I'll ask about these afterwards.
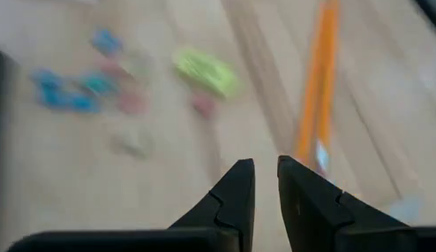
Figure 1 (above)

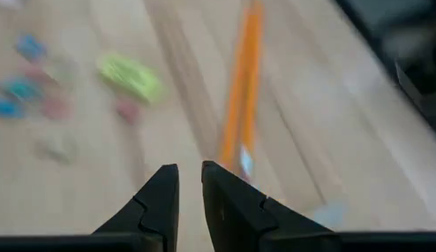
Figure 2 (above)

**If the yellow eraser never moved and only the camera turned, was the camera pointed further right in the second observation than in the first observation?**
yes

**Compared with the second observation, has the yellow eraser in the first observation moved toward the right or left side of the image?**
right

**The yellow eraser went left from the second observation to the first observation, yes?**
no

